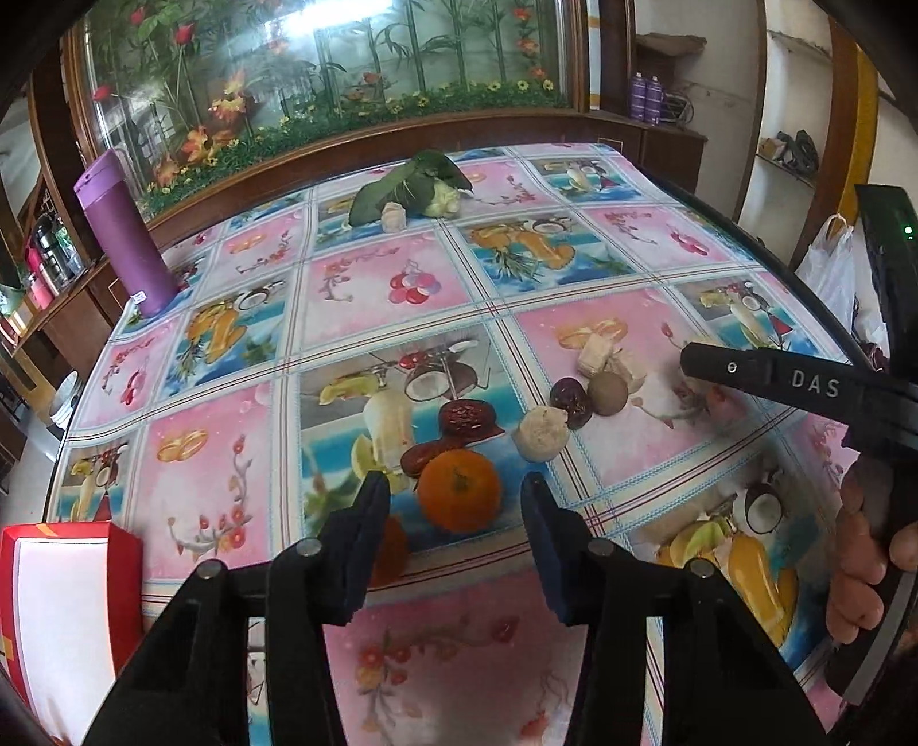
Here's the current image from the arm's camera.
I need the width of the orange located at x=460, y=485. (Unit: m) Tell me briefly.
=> Edge to edge, the orange located at x=460, y=485 spans 0.033 m.
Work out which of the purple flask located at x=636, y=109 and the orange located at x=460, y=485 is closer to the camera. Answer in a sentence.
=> Of the purple flask located at x=636, y=109 and the orange located at x=460, y=485, the shallower in depth is the orange.
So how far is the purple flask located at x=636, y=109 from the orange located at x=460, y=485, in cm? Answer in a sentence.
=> The purple flask located at x=636, y=109 and the orange located at x=460, y=485 sit about 151.5 cm from each other.
